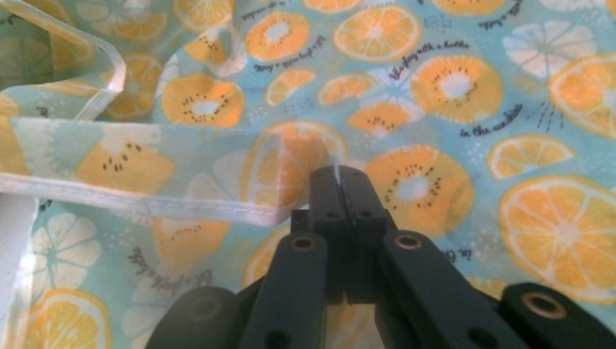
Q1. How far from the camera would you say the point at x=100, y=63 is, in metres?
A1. Around 0.215 m.

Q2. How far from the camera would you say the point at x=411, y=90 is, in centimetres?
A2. Around 17.3 cm.

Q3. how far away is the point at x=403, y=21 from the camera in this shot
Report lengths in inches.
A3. Around 7.6 in.

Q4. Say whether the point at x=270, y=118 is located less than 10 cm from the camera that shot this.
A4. No.

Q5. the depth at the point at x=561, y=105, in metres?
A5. Around 0.146 m.

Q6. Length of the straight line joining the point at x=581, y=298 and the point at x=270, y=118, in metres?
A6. Around 0.155 m.

